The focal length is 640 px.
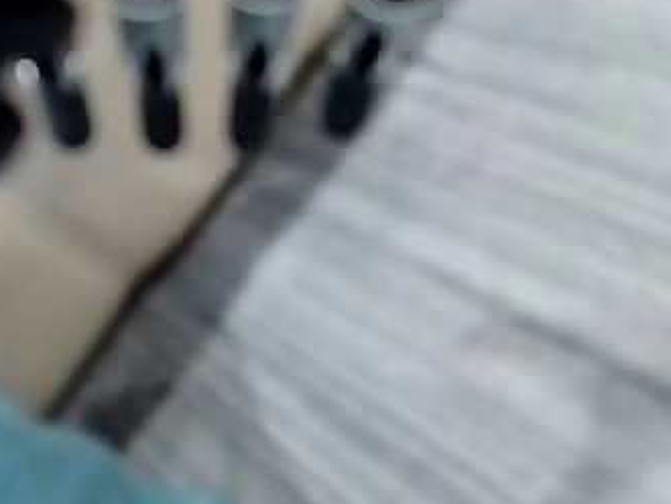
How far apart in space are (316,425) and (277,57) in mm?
309

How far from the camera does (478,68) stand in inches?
19.25

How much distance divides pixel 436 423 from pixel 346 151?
0.676 ft

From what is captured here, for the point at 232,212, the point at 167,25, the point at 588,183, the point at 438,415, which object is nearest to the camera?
the point at 167,25

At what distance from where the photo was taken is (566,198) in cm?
42.8

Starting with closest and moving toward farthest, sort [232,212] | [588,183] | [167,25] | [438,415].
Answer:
1. [167,25]
2. [438,415]
3. [588,183]
4. [232,212]

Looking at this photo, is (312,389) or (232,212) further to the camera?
(232,212)

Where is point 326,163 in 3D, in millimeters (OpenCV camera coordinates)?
(-8, -67, 488)

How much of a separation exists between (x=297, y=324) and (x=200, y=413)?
9.0cm

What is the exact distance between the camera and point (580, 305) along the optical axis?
15.69 inches

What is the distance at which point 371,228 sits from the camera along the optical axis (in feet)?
1.49

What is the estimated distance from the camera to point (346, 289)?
44.0cm

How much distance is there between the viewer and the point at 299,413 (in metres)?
0.41

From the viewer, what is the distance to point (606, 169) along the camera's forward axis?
43.0cm

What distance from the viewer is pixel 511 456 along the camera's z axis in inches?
14.68

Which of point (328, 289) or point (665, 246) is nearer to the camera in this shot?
point (665, 246)

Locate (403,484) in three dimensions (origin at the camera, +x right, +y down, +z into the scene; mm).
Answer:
(37, 132, 380)

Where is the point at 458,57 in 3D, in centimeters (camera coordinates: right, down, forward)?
(8.8, -14.3, 49.8)

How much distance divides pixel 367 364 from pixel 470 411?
6.5cm

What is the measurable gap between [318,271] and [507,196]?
13.0 cm

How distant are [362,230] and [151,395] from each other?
0.625ft

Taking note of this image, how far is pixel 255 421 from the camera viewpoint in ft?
1.37
